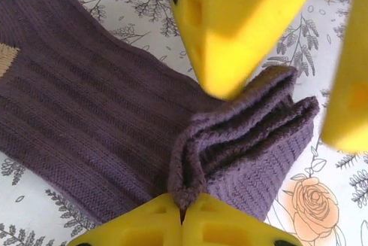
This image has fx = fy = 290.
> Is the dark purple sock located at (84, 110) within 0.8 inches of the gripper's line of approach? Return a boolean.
False
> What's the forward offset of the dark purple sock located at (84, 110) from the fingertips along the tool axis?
The dark purple sock located at (84, 110) is 1.8 inches ahead.
